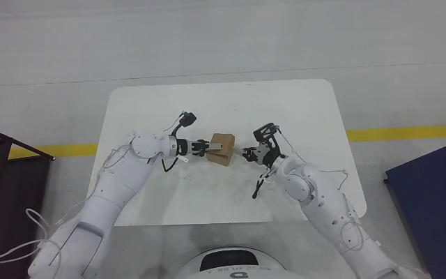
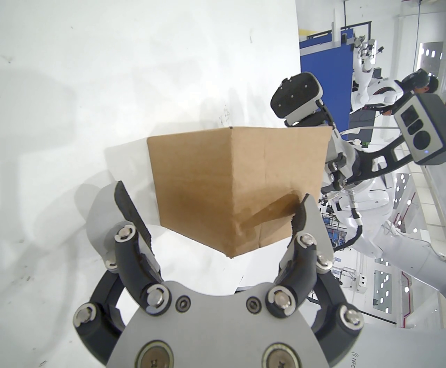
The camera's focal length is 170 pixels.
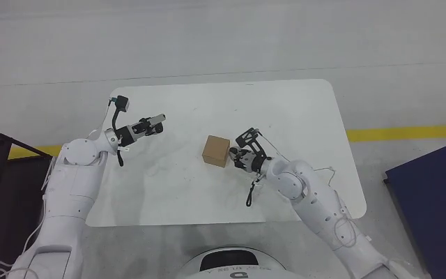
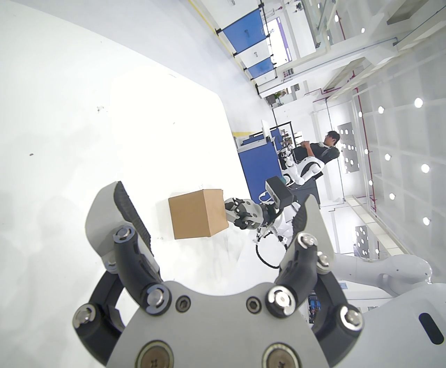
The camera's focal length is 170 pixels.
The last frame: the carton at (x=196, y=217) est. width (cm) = 10.6
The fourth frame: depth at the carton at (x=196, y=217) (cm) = 29.9
